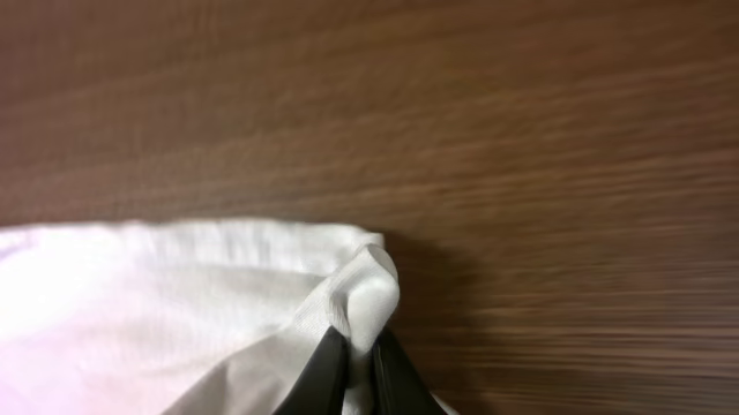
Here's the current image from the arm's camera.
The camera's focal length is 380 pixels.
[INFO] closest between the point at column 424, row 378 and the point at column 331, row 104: the point at column 424, row 378
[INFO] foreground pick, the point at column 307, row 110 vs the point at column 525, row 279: the point at column 525, row 279
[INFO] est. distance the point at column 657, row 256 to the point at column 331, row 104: 0.108 m
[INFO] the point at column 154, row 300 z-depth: 0.139 m
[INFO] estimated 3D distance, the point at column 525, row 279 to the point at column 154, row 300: 0.130 m
